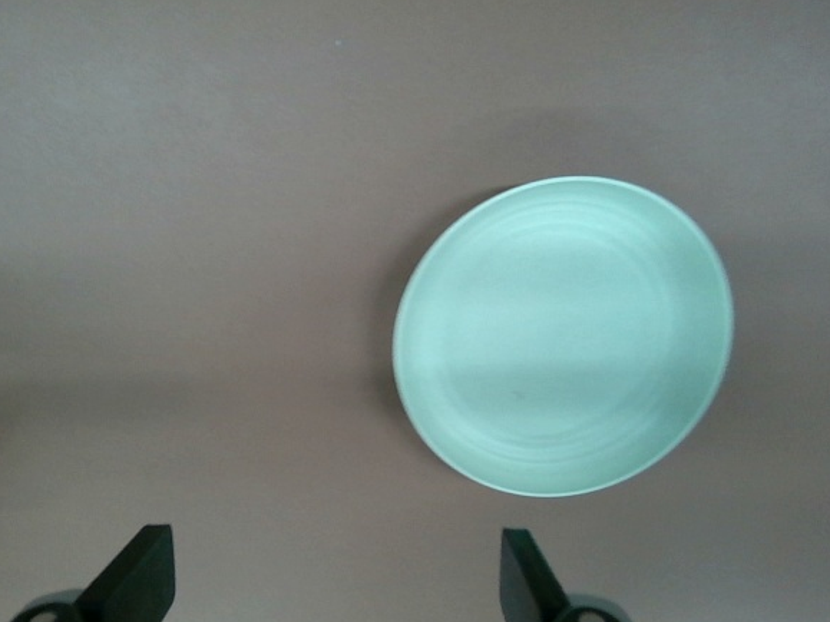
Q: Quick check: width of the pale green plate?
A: 23 cm
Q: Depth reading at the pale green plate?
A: 39 cm
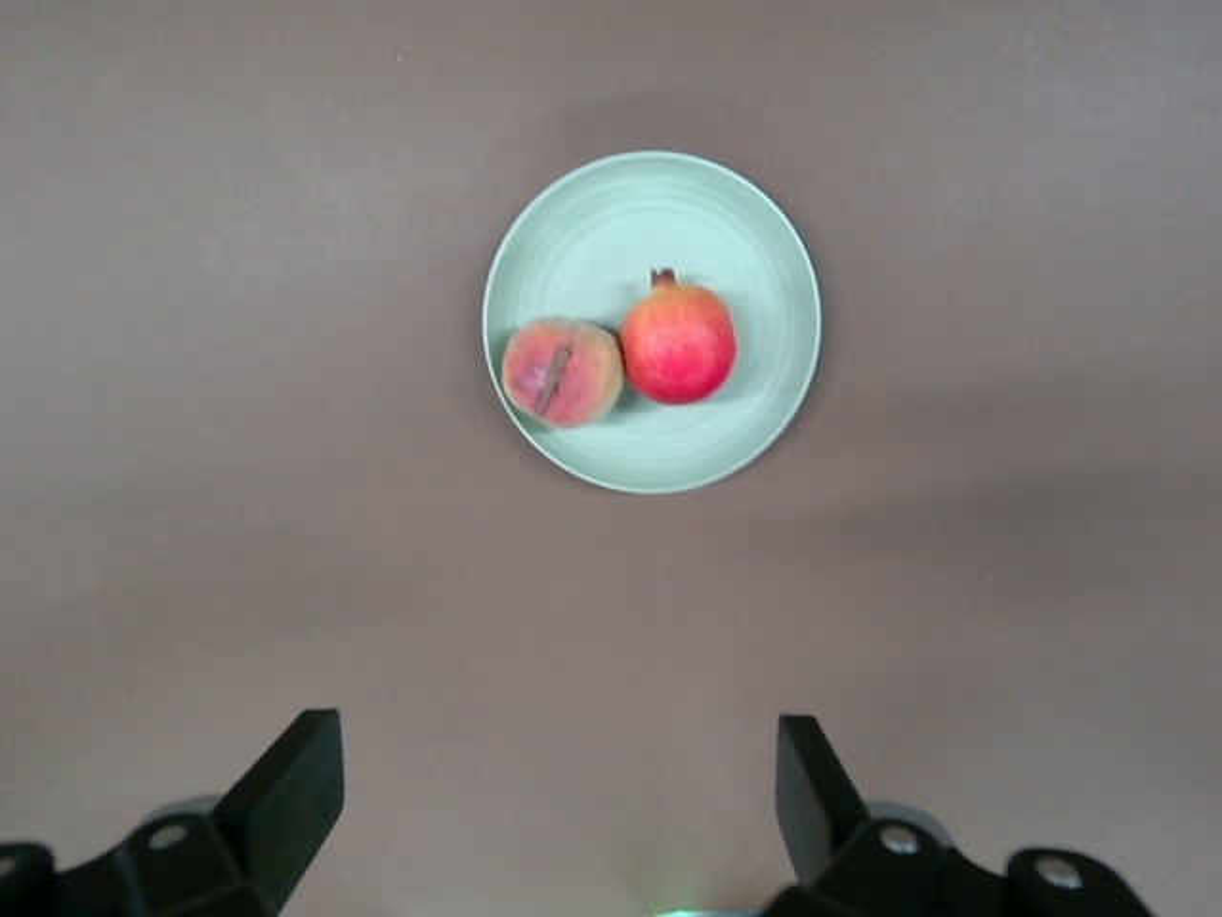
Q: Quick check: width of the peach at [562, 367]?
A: 7 cm
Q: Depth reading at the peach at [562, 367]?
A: 44 cm
